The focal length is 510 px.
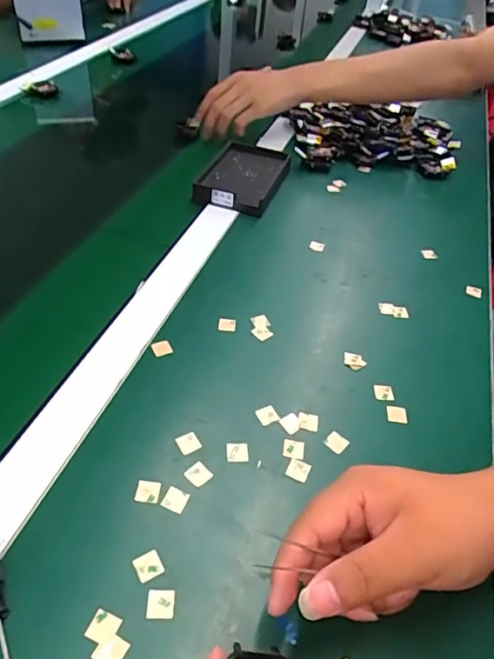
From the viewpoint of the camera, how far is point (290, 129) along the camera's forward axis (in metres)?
0.805

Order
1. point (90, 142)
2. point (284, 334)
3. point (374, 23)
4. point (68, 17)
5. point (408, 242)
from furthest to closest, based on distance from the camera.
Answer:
point (90, 142) > point (374, 23) > point (68, 17) > point (408, 242) > point (284, 334)

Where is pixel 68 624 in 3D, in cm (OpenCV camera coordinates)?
(-10.1, 16.7, 28.8)

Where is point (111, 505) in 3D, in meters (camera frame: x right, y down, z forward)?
(-0.090, 0.118, 0.340)

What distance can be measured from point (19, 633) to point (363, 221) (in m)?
0.530

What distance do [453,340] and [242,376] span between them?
8.37 inches

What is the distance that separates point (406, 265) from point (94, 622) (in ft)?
1.506

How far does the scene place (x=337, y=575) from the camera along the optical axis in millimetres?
254

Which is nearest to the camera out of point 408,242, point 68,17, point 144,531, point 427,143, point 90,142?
point 144,531

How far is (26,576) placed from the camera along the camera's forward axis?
0.987 feet

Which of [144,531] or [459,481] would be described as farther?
[144,531]

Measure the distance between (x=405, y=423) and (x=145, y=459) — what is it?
0.683 feet

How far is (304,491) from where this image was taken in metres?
0.363

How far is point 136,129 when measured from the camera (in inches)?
63.56

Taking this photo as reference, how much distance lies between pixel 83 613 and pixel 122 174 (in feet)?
4.952

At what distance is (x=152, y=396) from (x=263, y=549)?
148mm

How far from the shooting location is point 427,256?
59.1 cm

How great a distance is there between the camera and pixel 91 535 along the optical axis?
325 mm

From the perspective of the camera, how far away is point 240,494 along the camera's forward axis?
357 mm

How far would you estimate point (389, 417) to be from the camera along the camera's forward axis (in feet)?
1.373

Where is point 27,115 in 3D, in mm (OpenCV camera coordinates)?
(-479, -468, 1110)

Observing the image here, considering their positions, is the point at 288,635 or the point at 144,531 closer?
the point at 288,635

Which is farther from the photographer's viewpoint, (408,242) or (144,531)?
(408,242)
